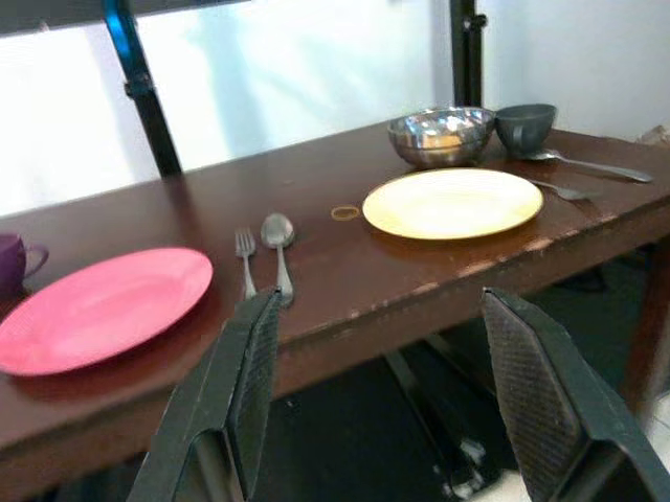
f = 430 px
**Question:** what's the gap in depth from the spot at pixel (43, 459) to the spot at pixel (338, 238)
I need it in cm. Reply in plain English.
**Answer:** By about 15.4 cm.

**Question:** Camera-to-spot at pixel (400, 144) range (cm)? Reply in plain English.
**Answer:** 62.0 cm from the camera.

**Question:** Compute the norm of the vector from the spot at pixel (43, 459) to the spot at pixel (290, 334). I need it in cm. Reply in plain English.
**Answer:** The distance is about 19.8 cm.

**Question:** What's the camera's distance to the spot at pixel (576, 378) (cm)? Reply in plain English.
**Answer:** 7.3 cm, roughly.

**Question:** how much deeper in the frame is the spot at pixel (536, 186) than the spot at pixel (290, 334)
I need it in cm. Reply in plain English.
**Answer:** It's 15.5 cm farther away.

**Question:** How distant is the spot at pixel (338, 238) from the spot at pixel (536, 186) (cm)? Reply in plain English.
**Answer:** Looks like 24.0 cm.

**Question:** Distance of the spot at pixel (386, 335) from the lens (cm)? Reply in plain English.
**Answer:** Maybe 37.1 cm.

**Question:** How far apart are the spot at pixel (576, 378) and the spot at pixel (386, 335) in real space, point to point (cm)? Reply in plain English.
**Answer:** They're about 30.3 cm apart.

